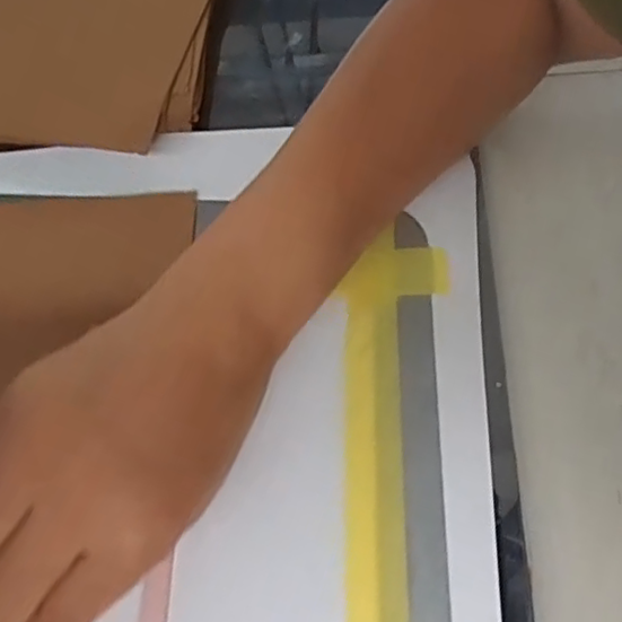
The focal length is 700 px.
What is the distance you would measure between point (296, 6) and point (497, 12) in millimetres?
180

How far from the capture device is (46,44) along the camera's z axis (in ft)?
1.44

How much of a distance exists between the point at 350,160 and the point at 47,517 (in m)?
0.17

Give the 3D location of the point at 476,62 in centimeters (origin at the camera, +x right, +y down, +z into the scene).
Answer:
(7.3, -11.0, 29.3)

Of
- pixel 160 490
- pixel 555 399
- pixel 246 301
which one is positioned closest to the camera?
pixel 160 490

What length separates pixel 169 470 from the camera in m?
0.26

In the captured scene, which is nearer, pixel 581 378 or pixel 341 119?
pixel 341 119

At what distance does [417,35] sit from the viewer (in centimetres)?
28.5

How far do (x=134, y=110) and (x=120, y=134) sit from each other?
0.02 meters

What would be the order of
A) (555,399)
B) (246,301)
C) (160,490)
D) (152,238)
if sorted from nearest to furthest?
(160,490)
(246,301)
(555,399)
(152,238)

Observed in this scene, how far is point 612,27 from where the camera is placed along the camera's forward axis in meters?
0.26

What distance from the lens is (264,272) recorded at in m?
0.29

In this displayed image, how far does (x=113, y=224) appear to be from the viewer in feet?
1.23

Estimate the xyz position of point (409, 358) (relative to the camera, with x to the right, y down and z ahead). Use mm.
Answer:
(46, 21, 327)

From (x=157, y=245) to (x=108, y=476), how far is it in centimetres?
15.1

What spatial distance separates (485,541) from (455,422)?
0.157ft

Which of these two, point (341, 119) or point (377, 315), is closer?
point (341, 119)

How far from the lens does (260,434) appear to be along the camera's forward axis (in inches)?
13.23

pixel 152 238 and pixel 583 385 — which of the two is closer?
pixel 583 385

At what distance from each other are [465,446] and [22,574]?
0.17 m

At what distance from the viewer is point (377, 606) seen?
294 millimetres

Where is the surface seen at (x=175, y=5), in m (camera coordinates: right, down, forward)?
(-0.083, -0.189, 0.428)

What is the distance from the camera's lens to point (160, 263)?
36.8 centimetres
